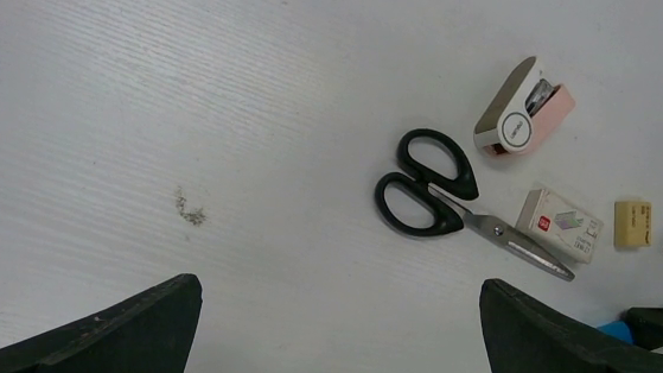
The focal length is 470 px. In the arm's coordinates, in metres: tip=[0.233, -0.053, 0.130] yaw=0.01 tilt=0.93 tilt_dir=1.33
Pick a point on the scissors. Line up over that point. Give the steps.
Scissors: pixel (424, 184)
Going straight down, the gripper lands at: (277, 264)
Gap right in the image ≈ 0.085 m
Gap up in the image ≈ 0.047 m
Image right, in the arm's axes = (cos(yaw), sin(yaw)) = (cos(0.01), sin(0.01)) = (1.000, 0.010)
Image up, in the arm's axes = (-sin(yaw), cos(yaw)) = (-0.010, 1.000)
Move = gap right × image right + gap up × image up = 0.085 × (1.000, 0.010) + 0.047 × (-0.010, 1.000) = (0.085, 0.048) m
Target = tip + move = (0.233, -0.053) + (0.085, 0.048) = (0.318, -0.005) m
Distance to move = √(0.085² + 0.048²) = 0.098 m
Lined up before moving (within 0.02 m)? 0.098 ≥ 0.02, so no
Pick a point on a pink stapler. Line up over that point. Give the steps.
Pink stapler: pixel (529, 107)
Going straight down, the gripper lands at: (277, 264)
Gap right in the image ≈ 0.150 m
Gap up in the image ≈ 0.096 m
Image right, in the arm's axes = (cos(yaw), sin(yaw)) = (cos(0.01), sin(0.01)) = (1.000, 0.010)
Image up, in the arm's axes = (-sin(yaw), cos(yaw)) = (-0.010, 1.000)
Move = gap right × image right + gap up × image up = 0.150 × (1.000, 0.010) + 0.096 × (-0.010, 1.000) = (0.149, 0.098) m
Target = tip + move = (0.233, -0.053) + (0.149, 0.098) = (0.382, 0.045) m
Distance to move = √(0.149² + 0.098²) = 0.178 m
Lined up before moving (within 0.02 m)? 0.178 ≥ 0.02, so no
